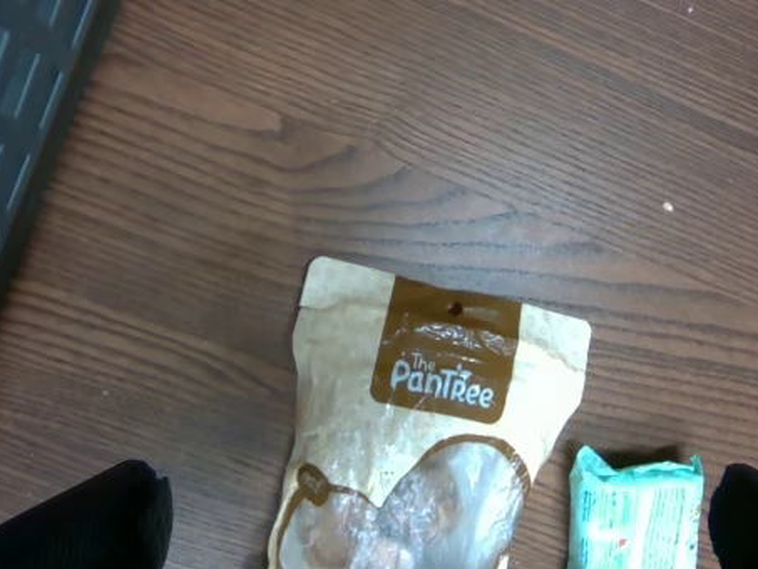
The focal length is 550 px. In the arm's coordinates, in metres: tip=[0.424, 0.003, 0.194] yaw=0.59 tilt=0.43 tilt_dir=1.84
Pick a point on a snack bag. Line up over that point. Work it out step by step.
Snack bag: pixel (442, 370)
Where the gripper would land: (371, 353)
Error right in the image ~ 0.035 m
Error up in the image ~ -0.009 m
Image right, in the arm's axes = (cos(yaw), sin(yaw)) = (cos(0.59), sin(0.59)) = (0.831, 0.556)
Image up, in the arm's axes = (-sin(yaw), cos(yaw)) = (-0.556, 0.831)
Move = error right * image right + error up * image up = 0.035 * (0.831, 0.556) + (-0.009) * (-0.556, 0.831) = (0.034, 0.012) m
Target = tip + move = (0.424, 0.003) + (0.034, 0.012) = (0.458, 0.015) m
Distance to move = sqrt(0.034**2 + 0.012**2) = 0.036 m
Lined up before moving (within 0.02 m)? 0.036 >= 0.02, so no
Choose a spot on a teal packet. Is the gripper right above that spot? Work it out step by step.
Teal packet: pixel (635, 504)
Where the gripper would land: (371, 353)
Error right in the image ~ 0.140 m
Error up in the image ~ -0.083 m
Image right, in the arm's axes = (cos(yaw), sin(yaw)) = (cos(0.59), sin(0.59)) = (0.831, 0.556)
Image up, in the arm's axes = (-sin(yaw), cos(yaw)) = (-0.556, 0.831)
Move = error right * image right + error up * image up = 0.140 * (0.831, 0.556) + (-0.083) * (-0.556, 0.831) = (0.162, 0.009) m
Target = tip + move = (0.424, 0.003) + (0.162, 0.009) = (0.586, 0.012) m
Distance to move = sqrt(0.162**2 + 0.009**2) = 0.162 m
Lined up (within 0.02 m)? 0.162 >= 0.02, so no
